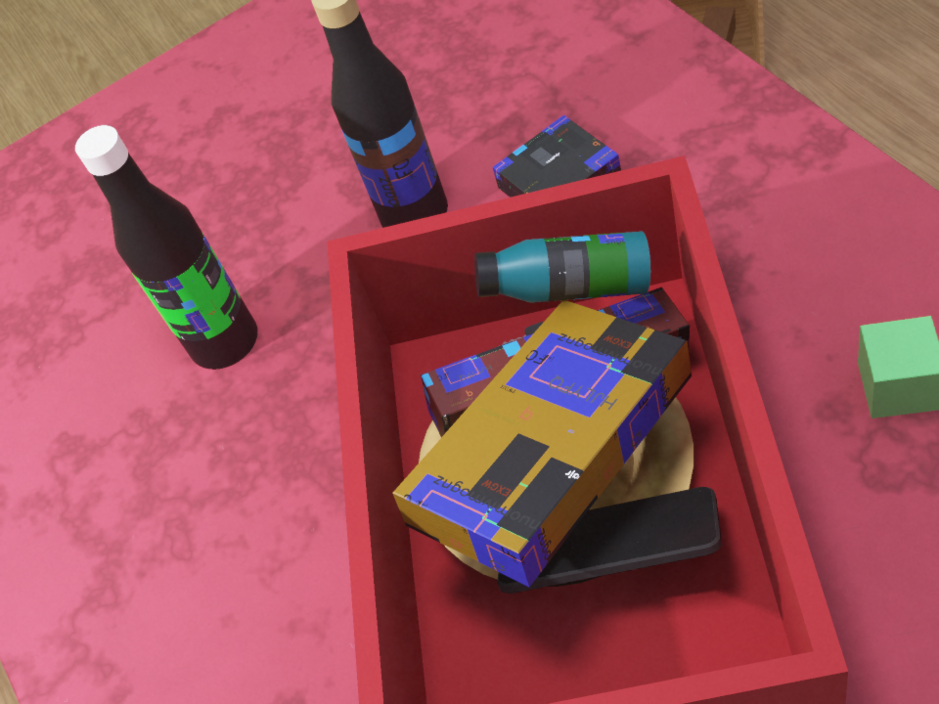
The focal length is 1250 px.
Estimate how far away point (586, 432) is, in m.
0.760
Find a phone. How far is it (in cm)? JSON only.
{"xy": [632, 538], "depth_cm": 79.4}
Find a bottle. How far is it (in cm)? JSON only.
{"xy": [566, 268], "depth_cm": 82.4}
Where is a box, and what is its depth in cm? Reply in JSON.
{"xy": [544, 439], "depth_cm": 76.4}
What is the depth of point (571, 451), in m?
0.752
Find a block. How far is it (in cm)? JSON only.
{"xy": [900, 367], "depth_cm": 82.4}
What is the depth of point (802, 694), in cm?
66.4
